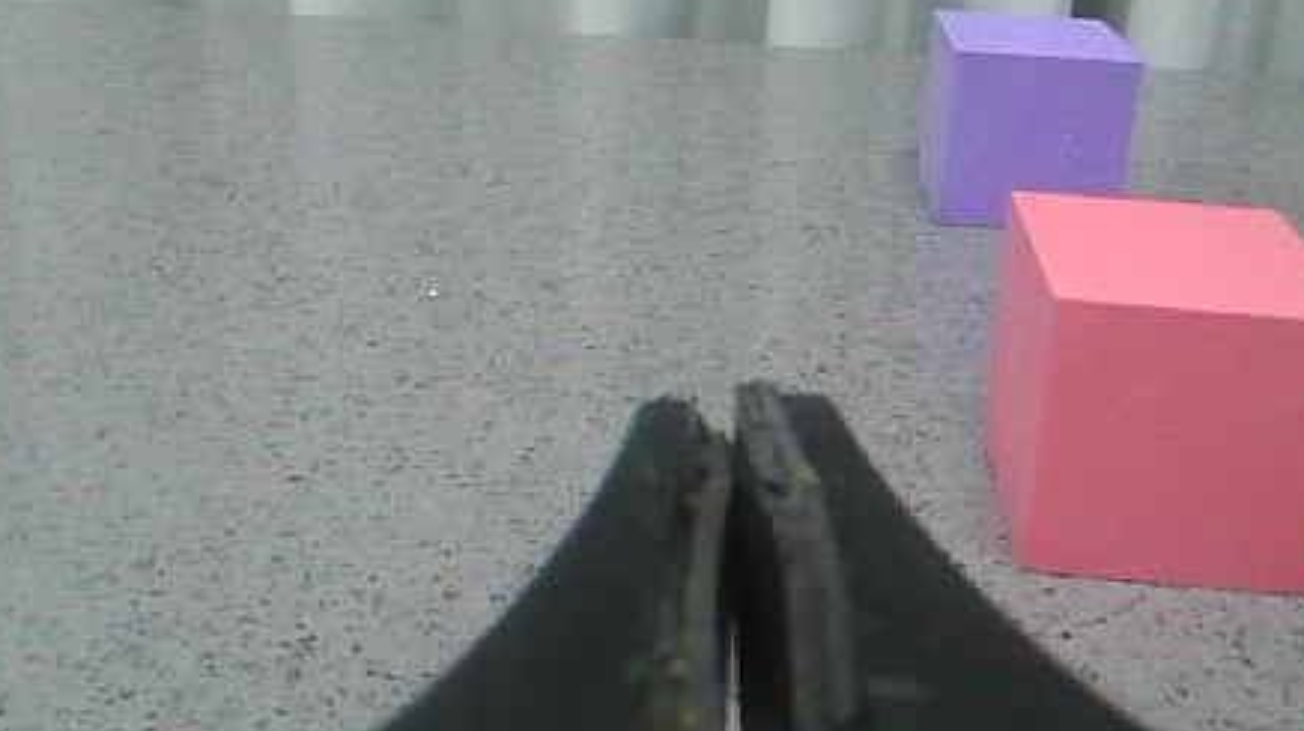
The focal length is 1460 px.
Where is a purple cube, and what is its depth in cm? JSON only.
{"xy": [1033, 96], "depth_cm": 47.2}
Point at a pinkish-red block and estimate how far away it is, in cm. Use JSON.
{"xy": [1180, 350], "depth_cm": 28.1}
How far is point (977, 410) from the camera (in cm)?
36.4
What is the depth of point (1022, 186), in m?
0.483
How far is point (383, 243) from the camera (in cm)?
44.5
